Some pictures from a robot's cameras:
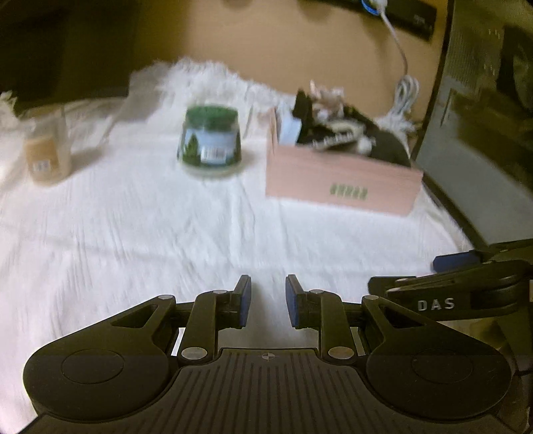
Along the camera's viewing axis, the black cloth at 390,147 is 0.293m out.
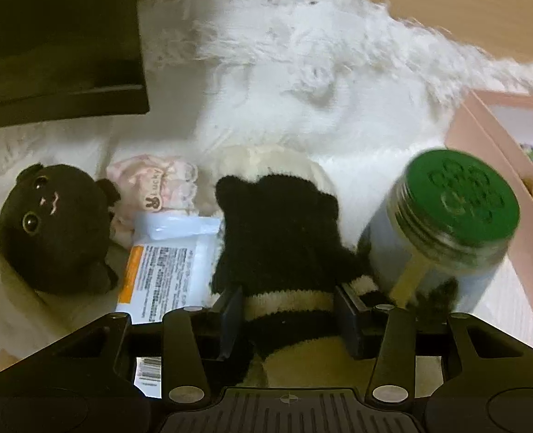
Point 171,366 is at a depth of 0.071m.
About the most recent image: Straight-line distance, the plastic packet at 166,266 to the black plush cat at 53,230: 0.073m.
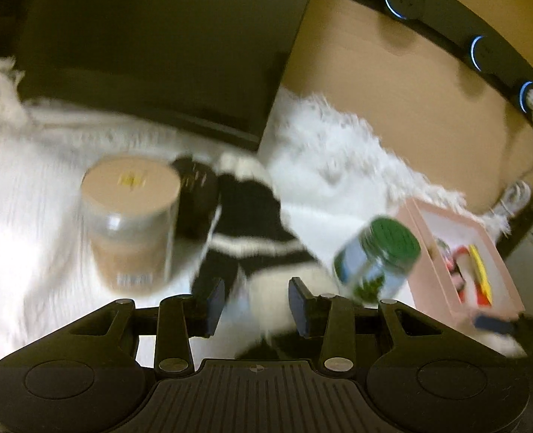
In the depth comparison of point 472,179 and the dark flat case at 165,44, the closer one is the dark flat case at 165,44.
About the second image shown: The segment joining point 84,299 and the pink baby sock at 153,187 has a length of 0.084m.
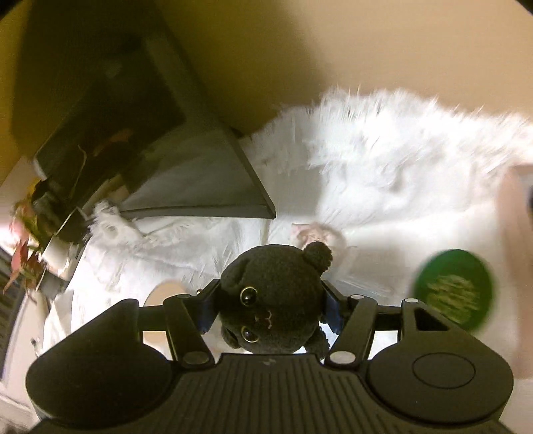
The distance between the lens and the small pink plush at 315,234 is 0.302m.
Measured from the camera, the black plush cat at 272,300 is 0.102m away.
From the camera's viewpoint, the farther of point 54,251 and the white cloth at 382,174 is point 54,251.
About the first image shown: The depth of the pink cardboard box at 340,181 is 0.270m.
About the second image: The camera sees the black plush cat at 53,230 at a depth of 0.143m.
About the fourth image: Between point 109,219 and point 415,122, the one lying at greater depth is point 109,219.
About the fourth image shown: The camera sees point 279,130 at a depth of 0.275m.
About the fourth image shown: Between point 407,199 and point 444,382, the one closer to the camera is point 444,382.
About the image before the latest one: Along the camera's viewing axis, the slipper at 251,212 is 0.249m out.
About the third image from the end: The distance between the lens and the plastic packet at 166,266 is 0.198m.
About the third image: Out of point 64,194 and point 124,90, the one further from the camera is point 124,90.
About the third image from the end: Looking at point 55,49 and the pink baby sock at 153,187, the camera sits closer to point 55,49.
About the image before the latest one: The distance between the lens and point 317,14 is 0.309m.
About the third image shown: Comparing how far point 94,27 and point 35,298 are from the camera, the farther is point 94,27.
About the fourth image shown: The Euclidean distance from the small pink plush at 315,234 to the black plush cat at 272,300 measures 0.209m.
